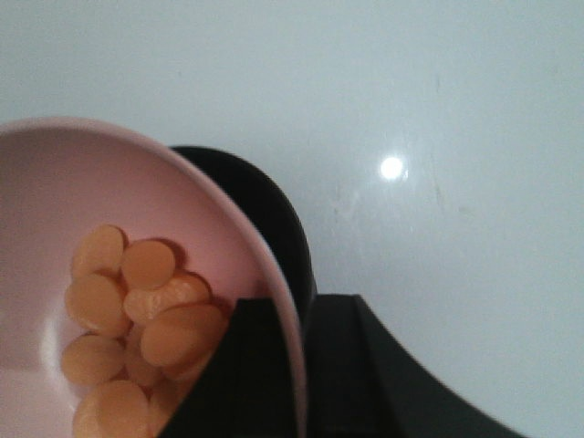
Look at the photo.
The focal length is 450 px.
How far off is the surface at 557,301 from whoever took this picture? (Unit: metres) 0.288
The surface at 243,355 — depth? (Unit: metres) 0.088
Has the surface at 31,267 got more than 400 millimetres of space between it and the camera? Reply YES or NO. NO.
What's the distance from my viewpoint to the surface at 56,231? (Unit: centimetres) 14.3
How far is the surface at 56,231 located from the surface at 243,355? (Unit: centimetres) 8.8
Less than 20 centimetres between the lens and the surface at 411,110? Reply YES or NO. NO.
